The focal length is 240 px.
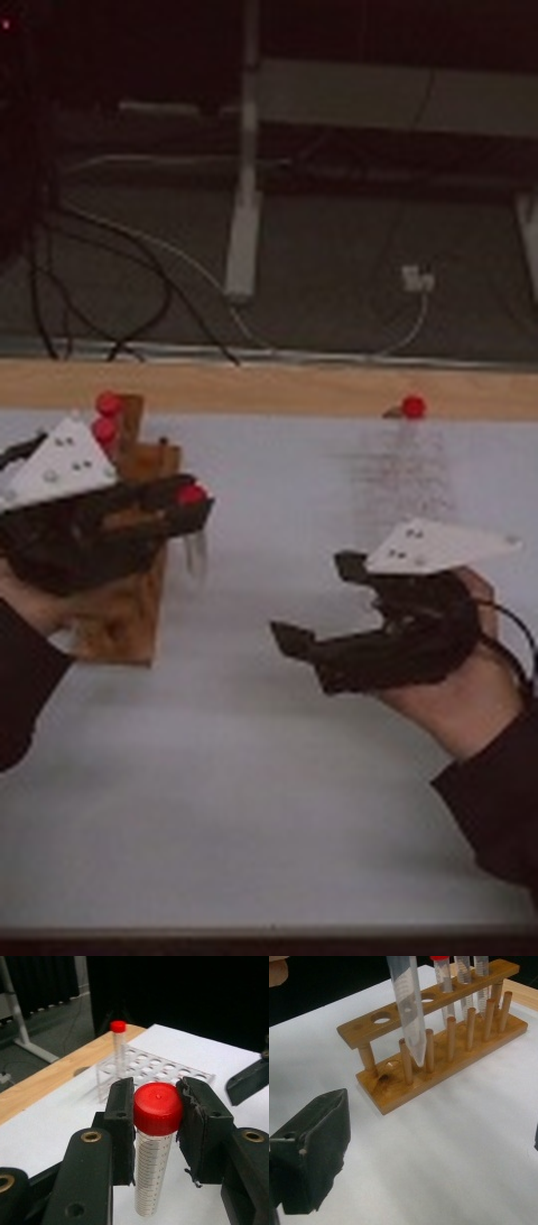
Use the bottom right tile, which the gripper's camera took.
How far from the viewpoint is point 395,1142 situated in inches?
9.91

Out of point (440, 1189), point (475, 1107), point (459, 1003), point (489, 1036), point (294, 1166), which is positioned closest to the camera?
point (294, 1166)

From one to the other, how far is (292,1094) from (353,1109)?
91 millimetres

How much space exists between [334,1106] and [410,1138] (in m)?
0.177

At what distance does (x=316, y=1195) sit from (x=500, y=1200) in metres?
0.176

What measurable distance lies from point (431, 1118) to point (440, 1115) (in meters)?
0.011

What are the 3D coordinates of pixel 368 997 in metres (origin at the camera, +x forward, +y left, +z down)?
(0.478, 0.068, -0.182)

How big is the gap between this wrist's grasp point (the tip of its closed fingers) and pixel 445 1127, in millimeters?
150

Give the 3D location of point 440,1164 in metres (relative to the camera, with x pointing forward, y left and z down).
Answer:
(0.229, -0.036, 0.070)

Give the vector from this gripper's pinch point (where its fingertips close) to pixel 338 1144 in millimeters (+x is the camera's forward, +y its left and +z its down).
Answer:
(-24, 38, 13)

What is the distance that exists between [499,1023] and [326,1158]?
302 mm

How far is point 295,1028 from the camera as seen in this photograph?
16.96 inches

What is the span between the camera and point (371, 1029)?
9.59 inches

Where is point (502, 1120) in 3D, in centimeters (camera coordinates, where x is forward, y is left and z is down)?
(25.1, -10.5, 3.1)

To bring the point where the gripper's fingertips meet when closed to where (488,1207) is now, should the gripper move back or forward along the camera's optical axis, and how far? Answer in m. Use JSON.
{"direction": "forward", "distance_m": 0.085}

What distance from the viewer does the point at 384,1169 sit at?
0.233m

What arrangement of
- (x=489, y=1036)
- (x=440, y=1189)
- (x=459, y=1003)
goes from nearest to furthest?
1. (x=440, y=1189)
2. (x=489, y=1036)
3. (x=459, y=1003)

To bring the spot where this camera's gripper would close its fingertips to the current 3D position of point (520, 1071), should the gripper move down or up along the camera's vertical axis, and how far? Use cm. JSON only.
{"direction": "up", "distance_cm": 2.9}

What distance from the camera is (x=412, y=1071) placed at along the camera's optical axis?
295 mm

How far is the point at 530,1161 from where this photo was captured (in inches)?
8.53

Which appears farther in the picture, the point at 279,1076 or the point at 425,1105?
the point at 279,1076

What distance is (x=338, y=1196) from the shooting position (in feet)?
0.728

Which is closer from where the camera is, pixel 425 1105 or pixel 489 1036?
pixel 425 1105

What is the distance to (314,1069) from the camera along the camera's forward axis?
0.349 metres

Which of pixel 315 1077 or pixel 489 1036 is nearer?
pixel 489 1036

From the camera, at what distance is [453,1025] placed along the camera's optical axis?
259 millimetres

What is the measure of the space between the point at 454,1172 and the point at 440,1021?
0.830 feet
